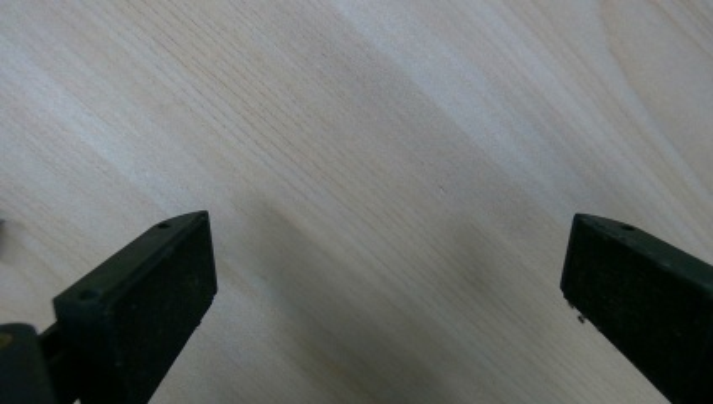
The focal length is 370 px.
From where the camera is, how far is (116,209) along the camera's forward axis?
0.110 meters

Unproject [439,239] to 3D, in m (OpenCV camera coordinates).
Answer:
(0.027, 0.012, 0.117)

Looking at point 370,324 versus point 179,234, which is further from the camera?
point 370,324

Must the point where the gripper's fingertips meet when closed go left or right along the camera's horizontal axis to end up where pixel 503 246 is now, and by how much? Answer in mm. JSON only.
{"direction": "right", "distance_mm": 39}

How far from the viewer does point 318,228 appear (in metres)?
0.114

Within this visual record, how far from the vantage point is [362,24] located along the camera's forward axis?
0.370 ft

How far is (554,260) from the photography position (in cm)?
11.9

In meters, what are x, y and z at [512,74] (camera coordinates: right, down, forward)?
(0.050, -0.040, 0.116)

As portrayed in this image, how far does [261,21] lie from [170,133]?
0.044m

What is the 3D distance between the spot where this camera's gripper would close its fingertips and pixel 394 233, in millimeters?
6

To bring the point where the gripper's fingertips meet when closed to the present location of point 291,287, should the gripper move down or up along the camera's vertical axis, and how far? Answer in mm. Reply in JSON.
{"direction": "down", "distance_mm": 20}

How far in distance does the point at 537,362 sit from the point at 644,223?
0.059m

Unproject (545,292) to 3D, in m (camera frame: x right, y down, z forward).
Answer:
(0.062, 0.030, 0.119)

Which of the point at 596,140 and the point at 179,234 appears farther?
the point at 596,140

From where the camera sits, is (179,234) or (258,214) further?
(258,214)

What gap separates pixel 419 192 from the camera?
11.6 centimetres

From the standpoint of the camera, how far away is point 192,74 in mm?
110

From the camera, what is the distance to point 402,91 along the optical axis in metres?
0.114

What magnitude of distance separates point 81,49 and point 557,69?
14.7cm

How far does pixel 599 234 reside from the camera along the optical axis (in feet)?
0.252

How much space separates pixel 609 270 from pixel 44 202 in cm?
15.0

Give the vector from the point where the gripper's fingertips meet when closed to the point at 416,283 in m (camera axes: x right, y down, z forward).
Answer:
(0.010, 0.020, 0.004)

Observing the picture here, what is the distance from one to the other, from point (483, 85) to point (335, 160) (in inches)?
2.08

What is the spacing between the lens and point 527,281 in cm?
11.9
